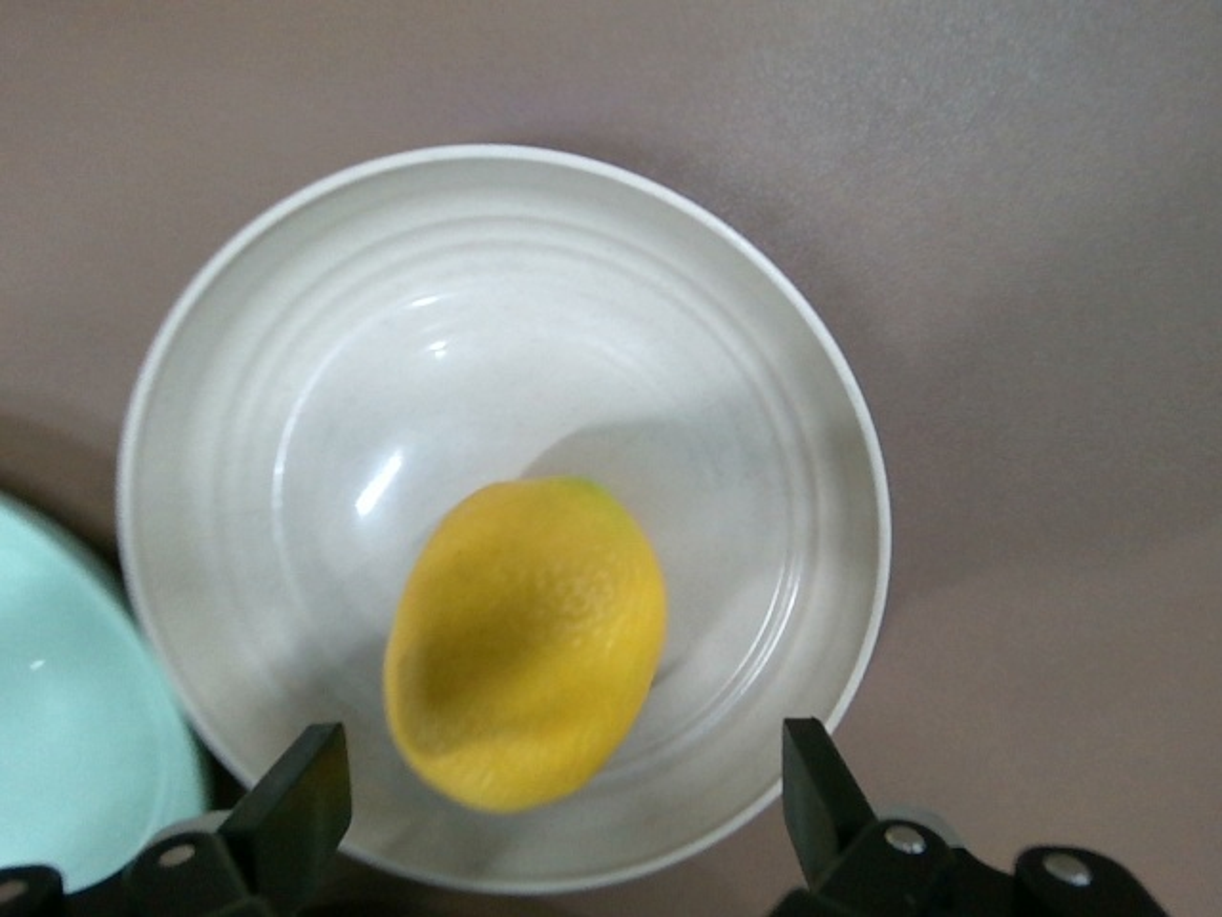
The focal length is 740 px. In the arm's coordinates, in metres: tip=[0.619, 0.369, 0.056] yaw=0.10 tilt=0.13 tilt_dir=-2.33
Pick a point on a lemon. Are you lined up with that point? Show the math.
Lemon: at (524, 650)
Going straight down, the gripper lands at: (567, 730)
Offset right in the image ≈ -0.007 m
Offset up in the image ≈ 0.024 m
Image right, in the arm's axes = (cos(yaw), sin(yaw)) = (cos(0.10), sin(0.10)) = (0.995, 0.100)
Image up, in the arm's axes = (-sin(yaw), cos(yaw)) = (-0.100, 0.995)
Move = offset right × image right + offset up × image up = -0.007 × (0.995, 0.100) + 0.024 × (-0.100, 0.995) = (-0.009, 0.023) m
Target = tip + move = (0.619, 0.369) + (-0.009, 0.023) = (0.610, 0.392) m
Length of the move = √((-0.009)² + 0.023²) = 0.025 m
Lined up (within 0.02 m)? 0.025 ≥ 0.02, so no
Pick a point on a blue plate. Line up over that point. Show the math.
Blue plate: at (100, 755)
Going straight down, the gripper lands at: (567, 730)
Offset right in the image ≈ -0.155 m
Offset up in the image ≈ -0.044 m
Image right, in the arm's axes = (cos(yaw), sin(yaw)) = (cos(0.10), sin(0.10)) = (0.995, 0.100)
Image up, in the arm's axes = (-sin(yaw), cos(yaw)) = (-0.100, 0.995)
Move = offset right × image right + offset up × image up = -0.155 × (0.995, 0.100) + (-0.044) × (-0.100, 0.995) = (-0.150, -0.059) m
Target = tip + move = (0.619, 0.369) + (-0.150, -0.059) = (0.469, 0.310) m
Length of the move = √((-0.150)² + (-0.059)²) = 0.161 m
Lined up before moving (within 0.02 m)? 0.161 ≥ 0.02, so no
